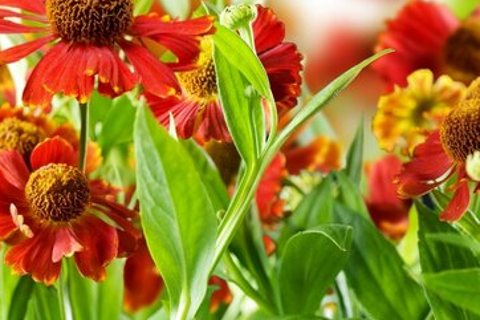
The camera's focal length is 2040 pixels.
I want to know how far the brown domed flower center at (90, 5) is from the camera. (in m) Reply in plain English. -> Along the camera's viewing axis, the brown domed flower center at (90, 5) is 0.498 m out.
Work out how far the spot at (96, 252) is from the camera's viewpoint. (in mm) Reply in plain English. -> Looking through the camera, the spot at (96, 252) is about 499 mm away.
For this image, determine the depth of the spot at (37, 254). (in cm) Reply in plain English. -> Seen from the camera, the spot at (37, 254) lies at a depth of 49.7 cm.
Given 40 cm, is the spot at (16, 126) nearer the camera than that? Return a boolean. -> false
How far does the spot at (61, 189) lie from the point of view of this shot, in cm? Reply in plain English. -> The estimated depth of the spot at (61, 189) from the camera is 50.0 cm.
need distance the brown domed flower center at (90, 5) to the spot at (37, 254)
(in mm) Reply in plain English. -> The spot at (37, 254) lies at a distance from the brown domed flower center at (90, 5) of about 62 mm.
